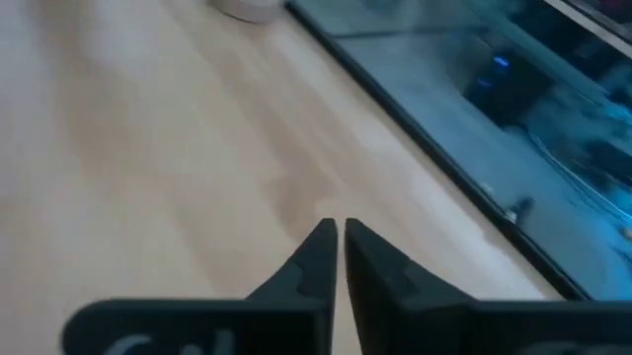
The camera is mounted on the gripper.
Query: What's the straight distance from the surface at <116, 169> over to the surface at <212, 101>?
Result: 16.0 cm
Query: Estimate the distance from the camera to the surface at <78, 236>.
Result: 27.7 cm
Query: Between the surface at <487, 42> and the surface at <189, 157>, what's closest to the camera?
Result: The surface at <189, 157>
